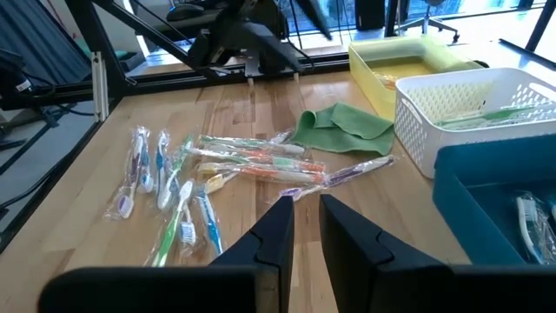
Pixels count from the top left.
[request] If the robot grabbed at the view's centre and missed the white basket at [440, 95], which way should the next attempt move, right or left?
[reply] right
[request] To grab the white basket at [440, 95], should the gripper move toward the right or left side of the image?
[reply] right
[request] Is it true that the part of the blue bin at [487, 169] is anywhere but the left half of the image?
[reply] yes
